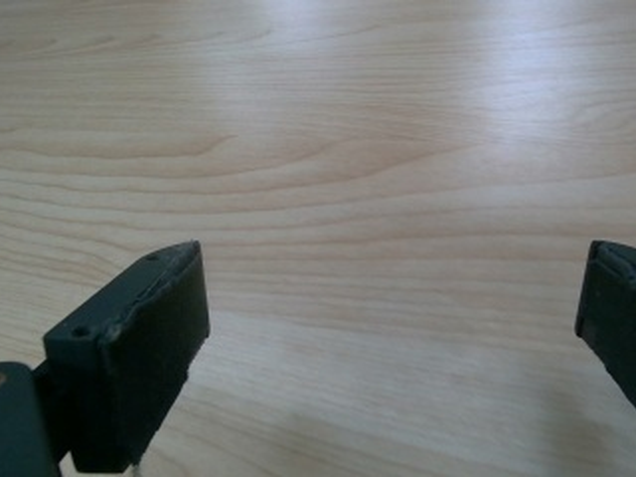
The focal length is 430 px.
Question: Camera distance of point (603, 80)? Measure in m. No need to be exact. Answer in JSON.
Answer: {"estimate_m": 0.17}

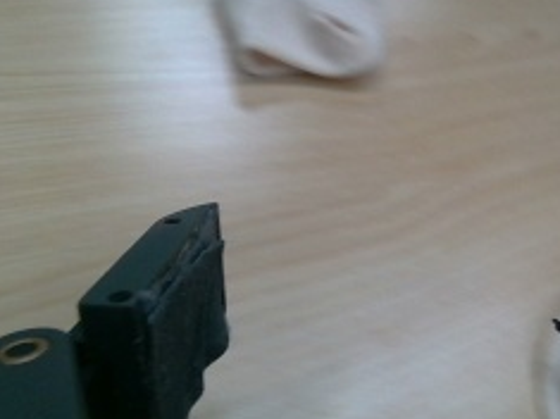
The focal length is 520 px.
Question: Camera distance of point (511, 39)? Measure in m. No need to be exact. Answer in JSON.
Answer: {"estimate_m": 0.29}

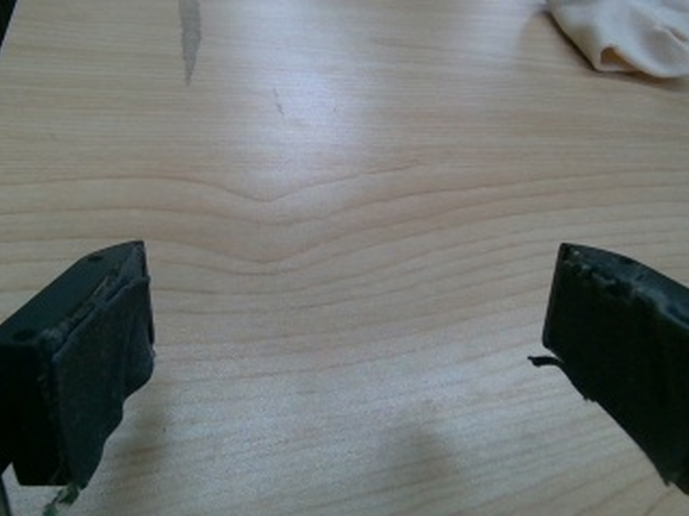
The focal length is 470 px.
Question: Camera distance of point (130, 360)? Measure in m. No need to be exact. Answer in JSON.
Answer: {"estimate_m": 0.08}

